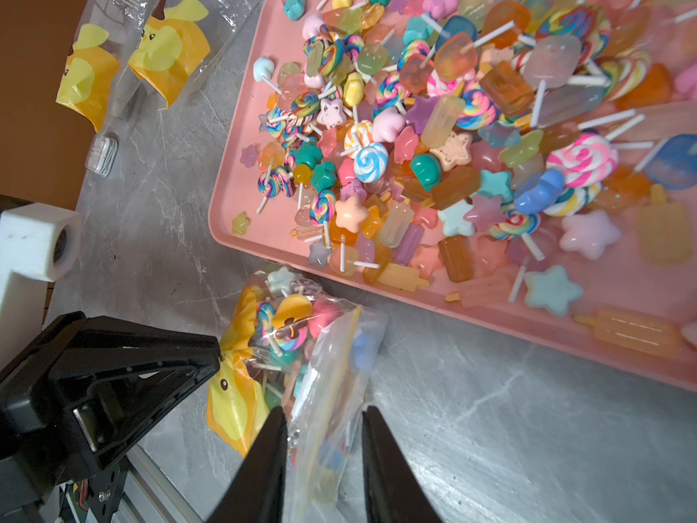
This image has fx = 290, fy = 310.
Prompt: Can you tell if the bag at <281, 326> is closer to the camera than the spot at pixel <160, 160>?
(A) Yes
(B) No
Response: A

Prompt: Can you tell if the spot at pixel <541, 37> is closer to the camera than the spot at pixel <238, 237>?
(A) No
(B) Yes
Response: B

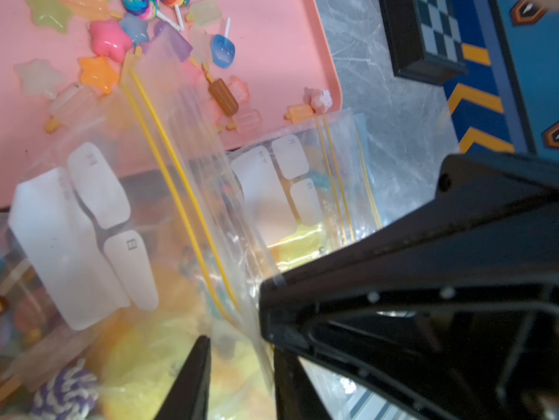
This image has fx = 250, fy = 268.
Prompt: Can you tell if the spot at pixel <518, 197> is closer to the camera than the spot at pixel <260, 67>?
(A) Yes
(B) No
Response: A

Prompt: Can you tell if the spot at pixel <371, 255> is closer to the camera than the spot at pixel <317, 143>?
(A) Yes
(B) No
Response: A

